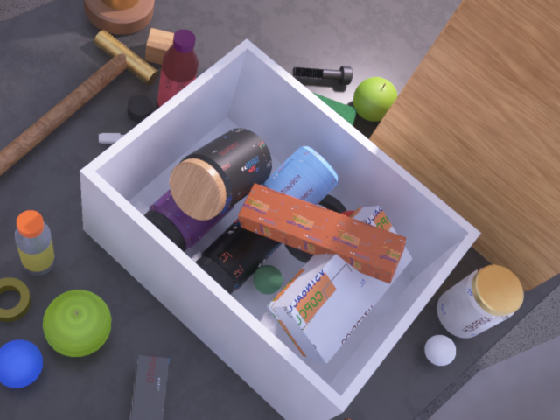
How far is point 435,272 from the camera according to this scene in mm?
847

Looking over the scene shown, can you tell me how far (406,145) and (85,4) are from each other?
21.58 inches

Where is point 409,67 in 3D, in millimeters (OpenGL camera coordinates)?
(225, 248, -1189)

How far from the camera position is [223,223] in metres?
0.971

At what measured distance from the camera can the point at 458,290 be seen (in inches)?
36.80

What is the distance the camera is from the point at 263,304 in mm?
932

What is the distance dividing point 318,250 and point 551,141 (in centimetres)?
31.3

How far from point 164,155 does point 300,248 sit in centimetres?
25.0

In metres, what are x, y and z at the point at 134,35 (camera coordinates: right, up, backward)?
(-0.236, 0.283, -1.082)

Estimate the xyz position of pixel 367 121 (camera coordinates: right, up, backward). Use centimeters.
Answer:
(14.3, 14.6, -111.7)

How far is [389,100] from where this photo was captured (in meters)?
1.069

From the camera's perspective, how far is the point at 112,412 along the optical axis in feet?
2.712

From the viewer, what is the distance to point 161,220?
34.16 inches

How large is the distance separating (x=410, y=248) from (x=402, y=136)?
0.167m

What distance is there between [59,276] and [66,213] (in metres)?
0.092

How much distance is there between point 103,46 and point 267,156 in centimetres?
36.6

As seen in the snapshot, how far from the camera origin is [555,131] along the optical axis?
0.821 meters

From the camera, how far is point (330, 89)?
1127 mm
